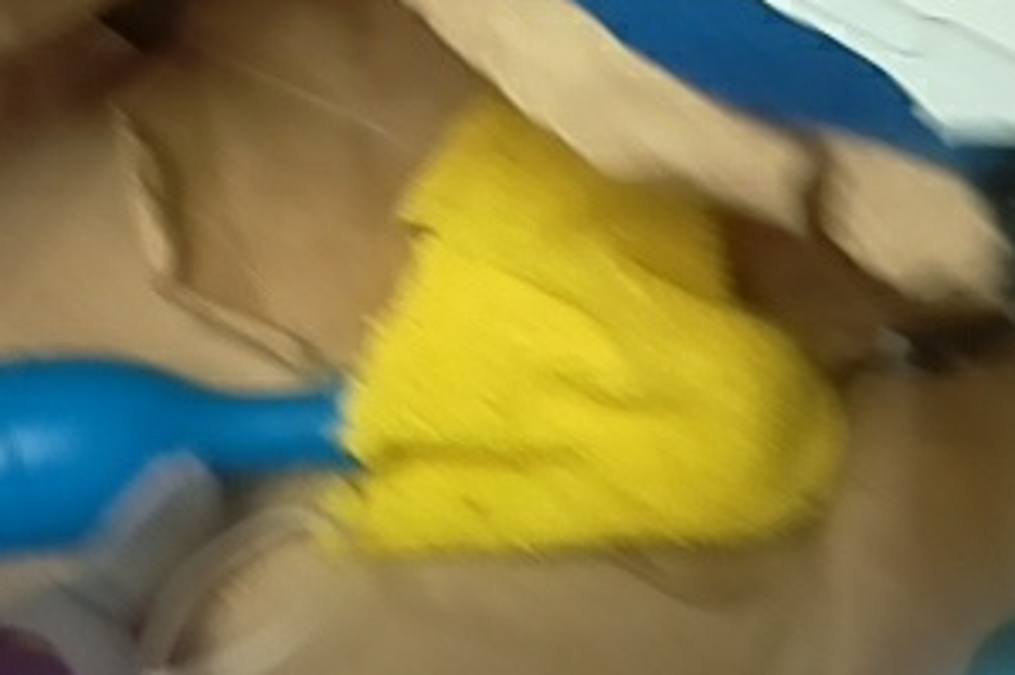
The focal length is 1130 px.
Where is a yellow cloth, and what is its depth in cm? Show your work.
Pixel: (571, 388)
Edge pixels: (388, 312), (845, 443)
Size in the image = sqrt((845 - 388)^2 + (443 - 312)^2) = 475 px
True size: about 8.2 cm
Depth = focal length * true size / size in the image = 1130 * 8.2 / 475 = 19.5 cm
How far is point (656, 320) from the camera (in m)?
0.17
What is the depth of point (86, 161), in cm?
21.1
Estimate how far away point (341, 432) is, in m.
0.18
